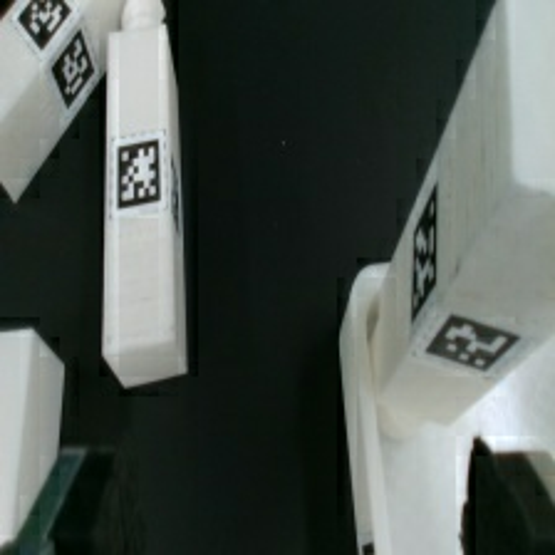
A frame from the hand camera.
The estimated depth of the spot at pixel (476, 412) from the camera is 19.6 cm.
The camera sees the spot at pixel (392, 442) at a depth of 19.0 cm.
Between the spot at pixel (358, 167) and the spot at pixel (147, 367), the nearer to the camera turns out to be the spot at pixel (147, 367).
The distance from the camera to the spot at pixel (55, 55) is 20.6 cm.
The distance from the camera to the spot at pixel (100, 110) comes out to 23.2 cm.
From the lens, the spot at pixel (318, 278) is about 21.1 cm away.
